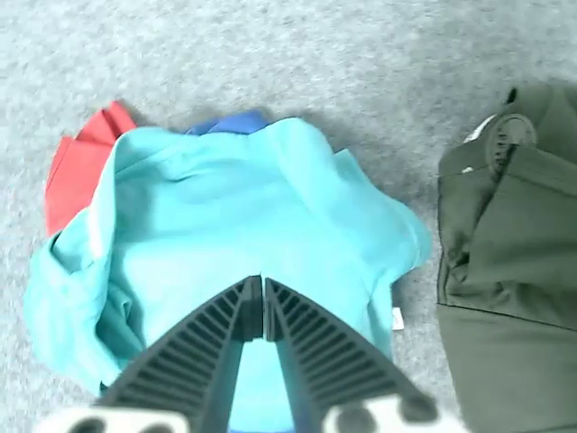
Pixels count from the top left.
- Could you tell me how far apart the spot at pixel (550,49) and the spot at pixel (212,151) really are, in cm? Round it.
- 22 centimetres
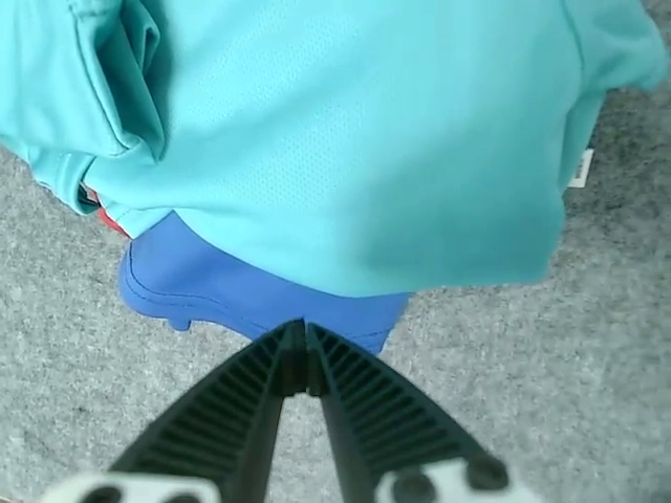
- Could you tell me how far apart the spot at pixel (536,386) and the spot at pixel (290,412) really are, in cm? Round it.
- 13 centimetres
